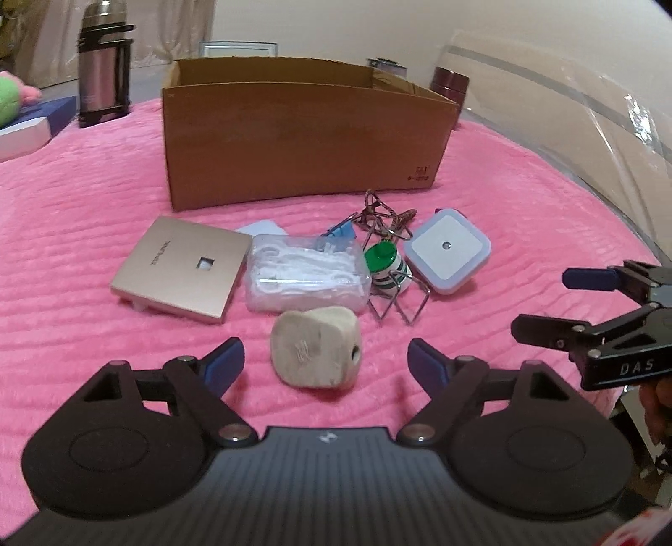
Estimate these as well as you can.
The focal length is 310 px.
The range from the camera to the floss-pick packet is twenty-two centimetres.
From the image, the width of the beige plug adapter is estimated at five centimetres.
In the comparison between the pink blanket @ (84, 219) and the beige plug adapter, the closer to the camera is the beige plug adapter.
Seen from the camera, the cardboard box lies at a depth of twenty-eight centimetres.
The vector from the floss-pick packet @ (304, 273) to the beige plug adapter @ (315, 346) has a length of seven centimetres.
